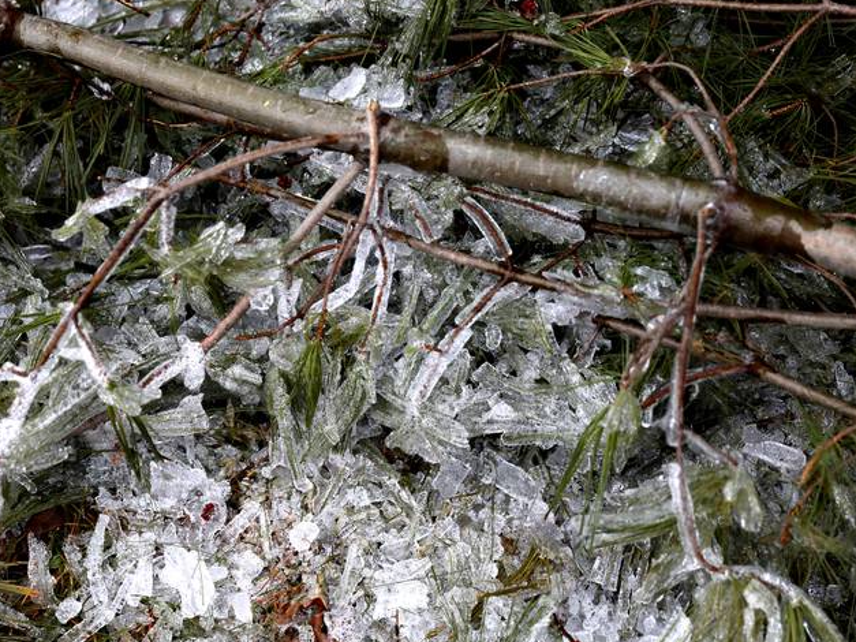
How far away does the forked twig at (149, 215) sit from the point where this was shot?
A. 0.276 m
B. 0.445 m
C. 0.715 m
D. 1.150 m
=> C
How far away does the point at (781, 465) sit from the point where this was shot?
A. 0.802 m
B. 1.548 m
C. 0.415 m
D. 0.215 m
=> A
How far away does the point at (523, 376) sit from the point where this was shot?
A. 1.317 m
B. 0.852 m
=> B
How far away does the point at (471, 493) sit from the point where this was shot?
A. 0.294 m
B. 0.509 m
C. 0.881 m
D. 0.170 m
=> C
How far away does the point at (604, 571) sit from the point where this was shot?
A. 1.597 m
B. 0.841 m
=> B
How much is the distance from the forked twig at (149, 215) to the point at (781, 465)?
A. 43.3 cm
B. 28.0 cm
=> A
